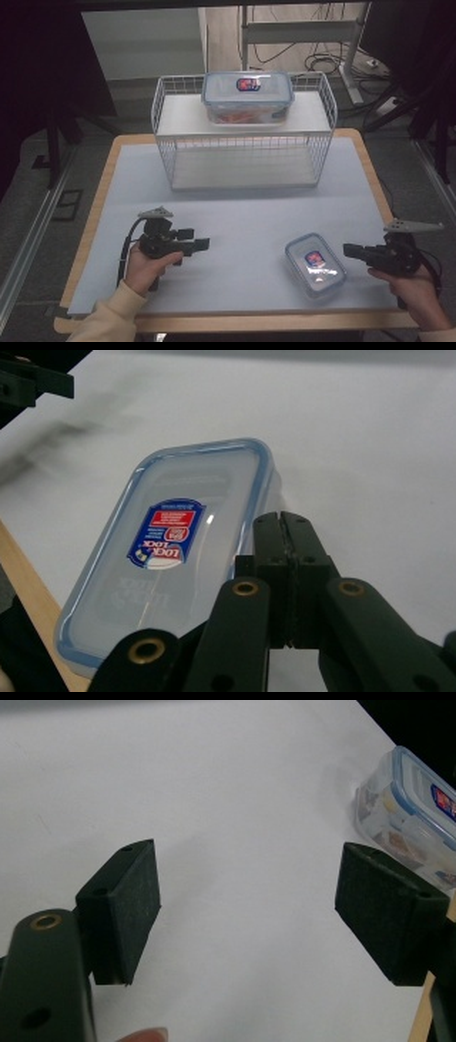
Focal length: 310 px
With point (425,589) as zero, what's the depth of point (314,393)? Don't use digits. One hundred seven millimetres
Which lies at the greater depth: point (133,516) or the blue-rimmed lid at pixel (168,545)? Point (133,516)
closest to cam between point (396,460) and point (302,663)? Point (302,663)
